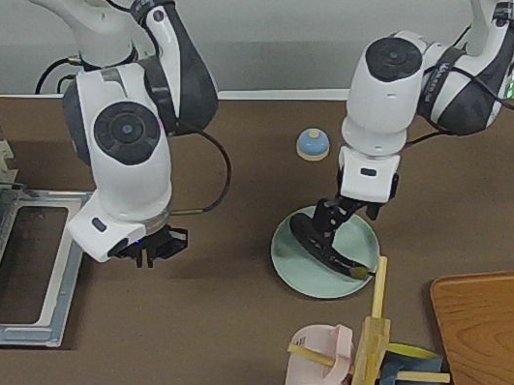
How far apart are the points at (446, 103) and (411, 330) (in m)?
0.38
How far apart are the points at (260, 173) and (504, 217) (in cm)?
45.6
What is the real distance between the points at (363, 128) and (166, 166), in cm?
25.2
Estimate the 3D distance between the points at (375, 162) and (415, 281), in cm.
29.6
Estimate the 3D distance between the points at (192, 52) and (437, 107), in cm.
31.7
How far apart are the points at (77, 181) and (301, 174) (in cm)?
41.7
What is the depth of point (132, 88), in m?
0.69
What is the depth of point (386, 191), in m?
0.78
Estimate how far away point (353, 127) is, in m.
0.75
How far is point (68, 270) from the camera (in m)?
0.96
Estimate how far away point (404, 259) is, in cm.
102.0
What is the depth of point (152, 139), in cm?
62.9
